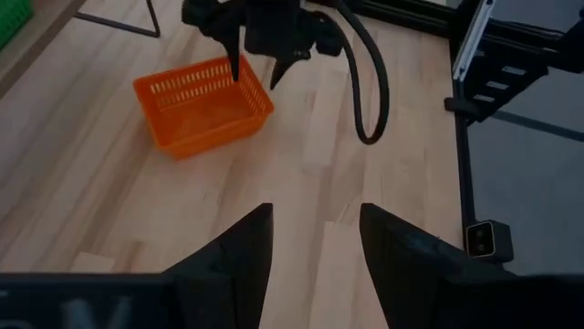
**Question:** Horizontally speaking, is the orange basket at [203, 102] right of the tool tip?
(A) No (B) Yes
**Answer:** (A) No

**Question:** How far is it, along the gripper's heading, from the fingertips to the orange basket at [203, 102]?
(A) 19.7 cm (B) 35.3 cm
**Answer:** (B) 35.3 cm

